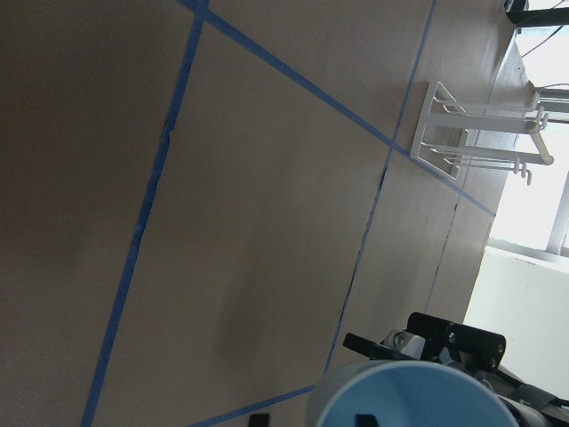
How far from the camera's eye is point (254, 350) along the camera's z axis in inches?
19.65

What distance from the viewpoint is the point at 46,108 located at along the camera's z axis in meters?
0.267

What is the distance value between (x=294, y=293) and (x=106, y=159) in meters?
0.306

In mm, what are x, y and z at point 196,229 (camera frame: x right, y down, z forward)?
(-82, 13, 386)

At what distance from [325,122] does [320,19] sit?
113 millimetres

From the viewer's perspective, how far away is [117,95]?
300mm

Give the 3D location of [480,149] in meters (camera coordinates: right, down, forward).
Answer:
(0.376, -0.127, 0.795)

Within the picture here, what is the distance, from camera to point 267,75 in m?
0.408

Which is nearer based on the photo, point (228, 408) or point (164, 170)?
point (164, 170)

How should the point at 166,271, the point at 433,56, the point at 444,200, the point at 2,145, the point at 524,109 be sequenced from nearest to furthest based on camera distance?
the point at 2,145
the point at 166,271
the point at 433,56
the point at 444,200
the point at 524,109

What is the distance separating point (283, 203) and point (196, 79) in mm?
177

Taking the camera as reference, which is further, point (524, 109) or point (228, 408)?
point (524, 109)

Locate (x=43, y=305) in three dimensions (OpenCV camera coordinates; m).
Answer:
(-0.173, 0.064, 0.295)

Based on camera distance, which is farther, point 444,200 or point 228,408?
point 444,200

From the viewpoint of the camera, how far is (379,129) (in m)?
0.602

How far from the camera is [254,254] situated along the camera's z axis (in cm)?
45.8

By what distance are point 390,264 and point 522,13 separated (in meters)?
0.791

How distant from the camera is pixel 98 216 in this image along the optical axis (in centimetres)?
31.1

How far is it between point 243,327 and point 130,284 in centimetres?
16.6

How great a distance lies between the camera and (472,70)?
0.833m

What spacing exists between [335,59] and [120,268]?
333mm

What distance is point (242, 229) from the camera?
1.422 feet

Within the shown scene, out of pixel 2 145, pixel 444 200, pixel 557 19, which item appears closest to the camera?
pixel 2 145
